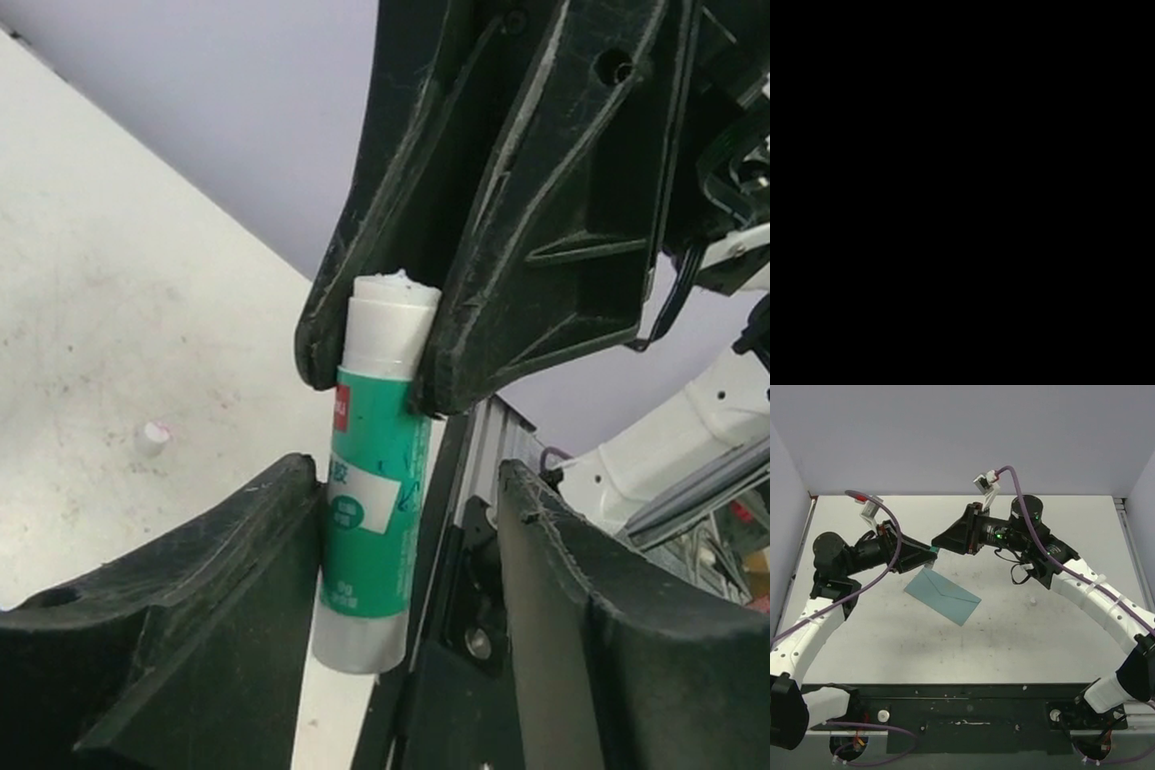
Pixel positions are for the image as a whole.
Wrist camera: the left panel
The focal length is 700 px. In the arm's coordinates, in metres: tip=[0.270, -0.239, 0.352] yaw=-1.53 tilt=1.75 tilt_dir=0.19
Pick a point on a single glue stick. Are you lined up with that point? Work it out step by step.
Single glue stick: at (371, 514)
Where the gripper would land, going straight down: (405, 471)
Error right in the picture ≈ -0.009 m
Error up in the picture ≈ -0.019 m
Picture right, in the arm's axes = (cos(yaw), sin(yaw)) = (cos(-1.53), sin(-1.53)) = (0.041, -0.999)
Picture up, in the arm's axes = (-sin(yaw), cos(yaw)) = (0.999, 0.041)
Move = error right × picture right + error up × picture up = -0.009 × (0.041, -0.999) + (-0.019) × (0.999, 0.041) = (-0.019, 0.008) m
Goal = tip + move = (0.270, -0.239) + (-0.019, 0.008) = (0.251, -0.231) m
Length of the move = √((-0.019)² + 0.008²) = 0.021 m
Lined up (within 0.02 m)? 0.021 ≥ 0.02, so no
